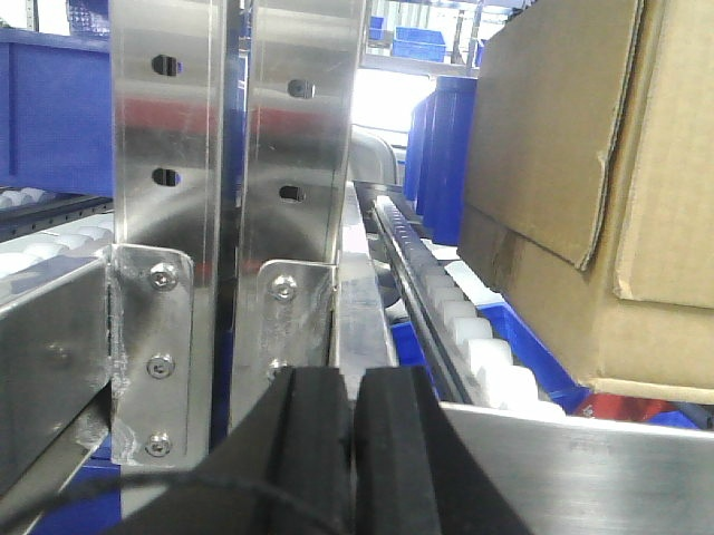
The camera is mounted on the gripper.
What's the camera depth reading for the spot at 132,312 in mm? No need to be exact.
Around 272 mm
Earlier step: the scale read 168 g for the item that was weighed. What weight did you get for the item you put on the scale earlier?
The scale read 168 g for that item.
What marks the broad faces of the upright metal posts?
Dark oval slots
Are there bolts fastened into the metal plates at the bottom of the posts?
Yes, there are.
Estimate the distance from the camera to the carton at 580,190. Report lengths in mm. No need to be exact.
Around 278 mm
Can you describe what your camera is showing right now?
I see a metal rack with upright posts and rows of white rollers, with brown cardboard on the right and blue containers in the background.
